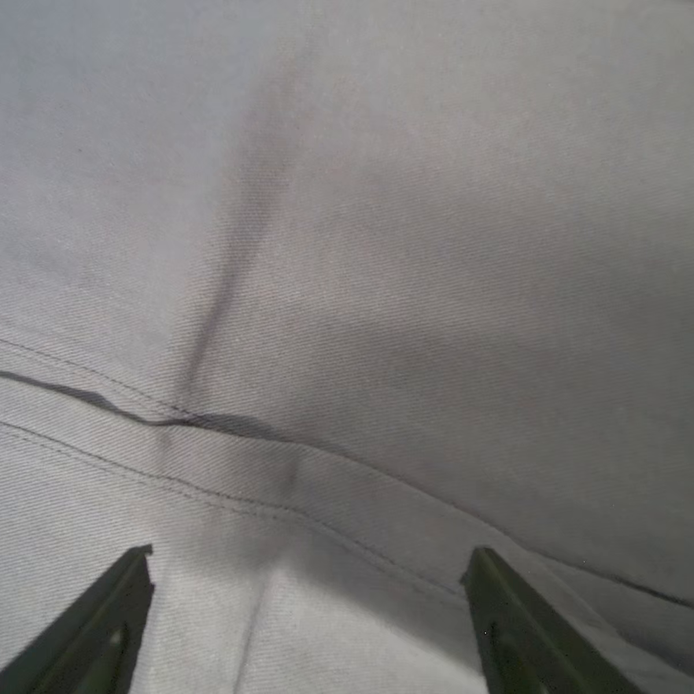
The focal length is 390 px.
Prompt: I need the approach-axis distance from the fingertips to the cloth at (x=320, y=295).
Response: Around 8.4 centimeters to go.

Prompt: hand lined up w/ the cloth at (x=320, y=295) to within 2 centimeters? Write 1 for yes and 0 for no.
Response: 0

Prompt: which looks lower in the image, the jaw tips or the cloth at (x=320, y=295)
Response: In the image, the jaw tips appear lower than the cloth at (x=320, y=295).

